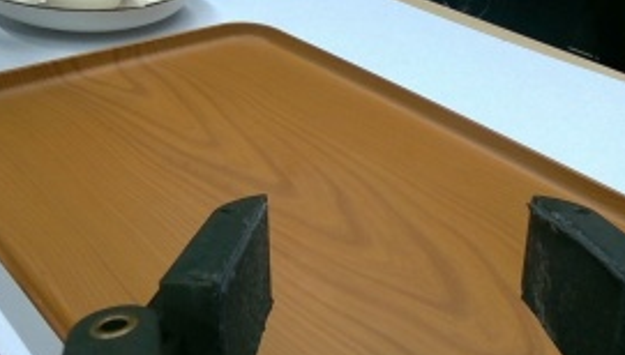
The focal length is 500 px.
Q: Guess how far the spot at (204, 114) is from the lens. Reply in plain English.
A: Seen from the camera, the spot at (204, 114) lies at a depth of 33.2 cm.
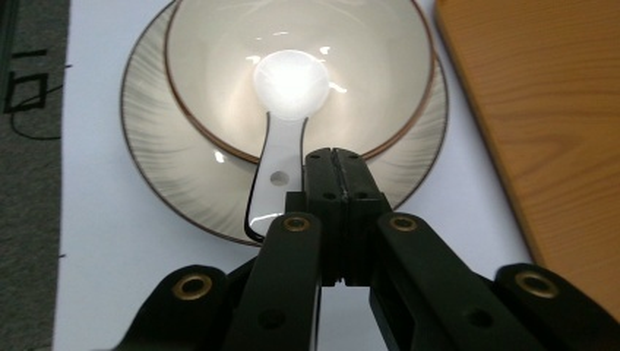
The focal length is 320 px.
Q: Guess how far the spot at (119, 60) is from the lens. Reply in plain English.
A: Seen from the camera, the spot at (119, 60) lies at a depth of 21.4 cm.
